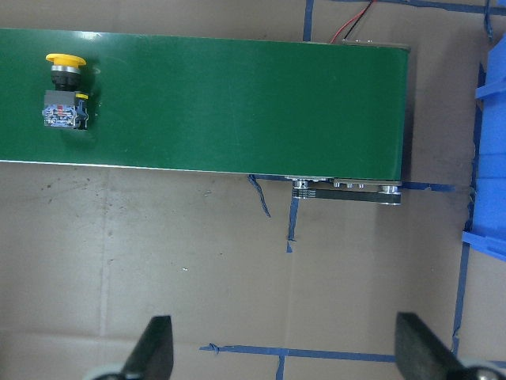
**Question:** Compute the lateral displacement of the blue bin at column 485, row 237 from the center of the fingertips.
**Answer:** 27.0 centimeters to the right

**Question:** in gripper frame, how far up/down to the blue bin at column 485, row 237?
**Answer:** 3.2 centimeters down

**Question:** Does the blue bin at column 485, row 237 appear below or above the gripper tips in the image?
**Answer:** above

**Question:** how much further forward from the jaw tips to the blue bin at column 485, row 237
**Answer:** ~28.8 centimeters

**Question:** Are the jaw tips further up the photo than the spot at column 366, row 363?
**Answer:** yes

